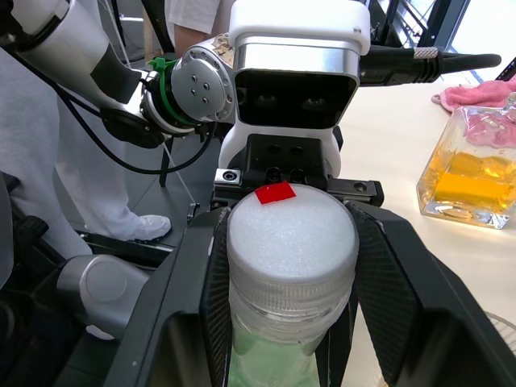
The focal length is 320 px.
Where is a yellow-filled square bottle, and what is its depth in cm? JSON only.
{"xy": [472, 172], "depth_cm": 32.8}
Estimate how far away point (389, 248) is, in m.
0.071
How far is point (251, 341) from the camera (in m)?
0.100
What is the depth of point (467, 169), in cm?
32.9
